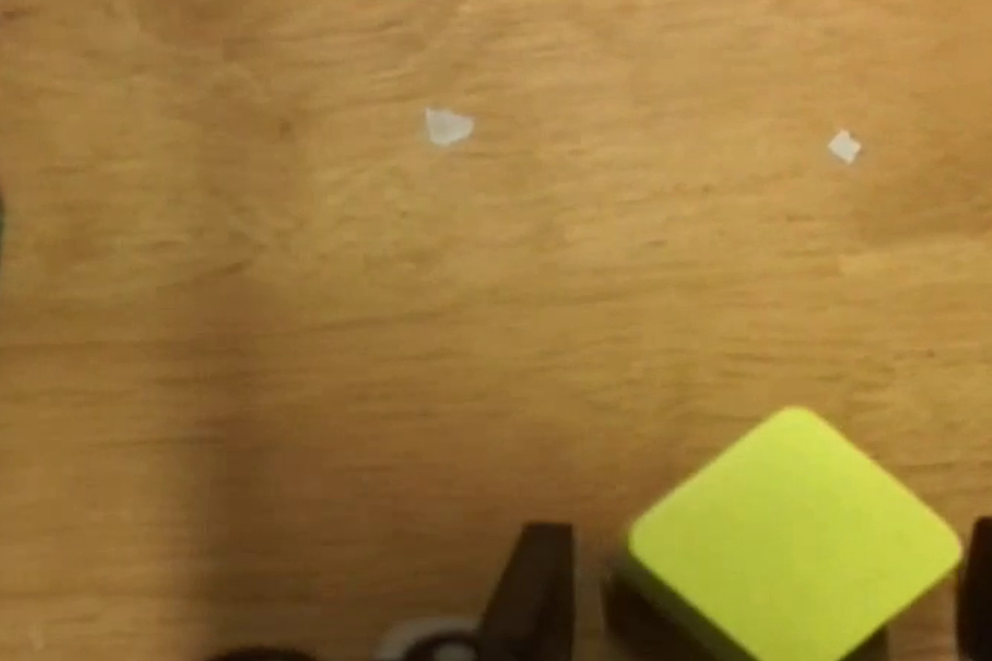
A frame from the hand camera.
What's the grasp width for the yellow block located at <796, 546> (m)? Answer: 0.040 metres
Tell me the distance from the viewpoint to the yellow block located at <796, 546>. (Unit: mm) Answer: 164 millimetres
